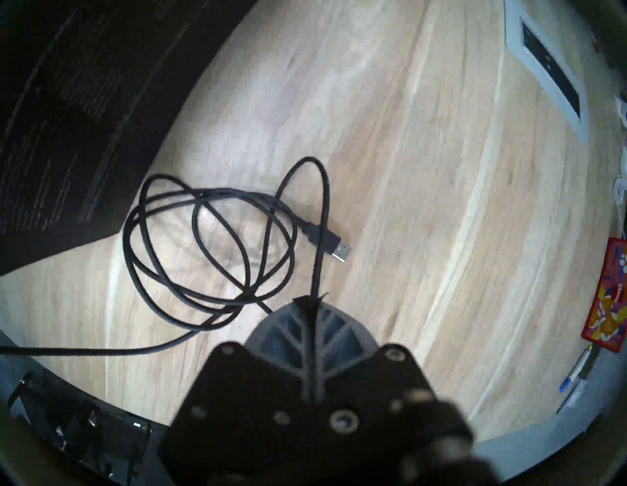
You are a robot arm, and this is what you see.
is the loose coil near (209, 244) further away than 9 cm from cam Yes
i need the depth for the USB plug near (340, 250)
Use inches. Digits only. 7.1
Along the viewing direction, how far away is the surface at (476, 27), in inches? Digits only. 7.4
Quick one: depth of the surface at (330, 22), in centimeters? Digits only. 15.8
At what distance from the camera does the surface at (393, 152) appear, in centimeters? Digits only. 18.4
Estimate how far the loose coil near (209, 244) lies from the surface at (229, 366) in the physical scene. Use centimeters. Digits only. 11.1
